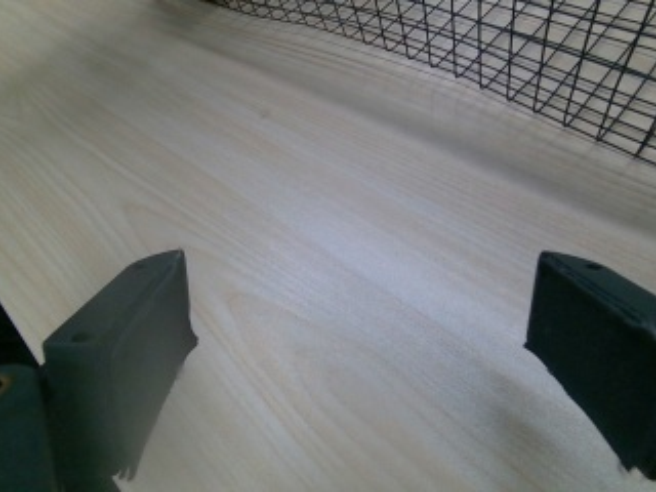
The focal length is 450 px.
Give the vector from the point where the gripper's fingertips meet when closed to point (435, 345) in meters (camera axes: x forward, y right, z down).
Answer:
(0.033, 0.028, 0.026)

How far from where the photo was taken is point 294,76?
0.766 feet

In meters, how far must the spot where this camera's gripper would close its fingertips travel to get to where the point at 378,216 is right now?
0.067

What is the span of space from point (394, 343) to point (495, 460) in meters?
0.044

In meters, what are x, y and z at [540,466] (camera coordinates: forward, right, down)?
(0.122, 0.058, 0.060)

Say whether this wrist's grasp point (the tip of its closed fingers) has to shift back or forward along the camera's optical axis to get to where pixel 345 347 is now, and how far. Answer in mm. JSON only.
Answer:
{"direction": "forward", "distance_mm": 40}

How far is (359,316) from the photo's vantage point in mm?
157

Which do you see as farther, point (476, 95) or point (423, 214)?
point (476, 95)

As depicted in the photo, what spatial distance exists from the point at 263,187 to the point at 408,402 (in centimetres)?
11.1

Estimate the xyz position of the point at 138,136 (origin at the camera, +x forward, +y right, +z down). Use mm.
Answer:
(244, -105, -61)

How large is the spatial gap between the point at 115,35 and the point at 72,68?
0.038 m

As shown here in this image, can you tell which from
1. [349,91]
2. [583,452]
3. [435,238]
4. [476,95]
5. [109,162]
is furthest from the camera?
[109,162]

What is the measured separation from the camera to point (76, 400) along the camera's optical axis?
62 mm

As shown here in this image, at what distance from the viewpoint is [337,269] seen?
0.169 metres

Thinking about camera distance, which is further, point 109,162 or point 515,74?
point 109,162

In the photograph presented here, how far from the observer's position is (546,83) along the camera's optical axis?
0.616ft

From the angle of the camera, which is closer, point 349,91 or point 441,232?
point 441,232

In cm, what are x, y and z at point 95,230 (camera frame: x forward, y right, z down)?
(21.4, -11.3, -0.7)

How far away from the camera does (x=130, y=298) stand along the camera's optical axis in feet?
0.248

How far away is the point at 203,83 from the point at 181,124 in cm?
3.1

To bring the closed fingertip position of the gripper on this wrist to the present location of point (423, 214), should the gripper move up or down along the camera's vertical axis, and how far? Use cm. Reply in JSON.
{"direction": "up", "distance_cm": 1.9}

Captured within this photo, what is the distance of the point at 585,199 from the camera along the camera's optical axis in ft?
0.516

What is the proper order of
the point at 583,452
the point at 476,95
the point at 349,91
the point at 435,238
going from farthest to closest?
the point at 349,91 > the point at 476,95 > the point at 435,238 > the point at 583,452

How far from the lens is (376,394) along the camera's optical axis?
0.142 m

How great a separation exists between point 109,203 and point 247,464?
0.147m

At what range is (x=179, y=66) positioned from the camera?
0.880ft

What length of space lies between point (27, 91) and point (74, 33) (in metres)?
0.061
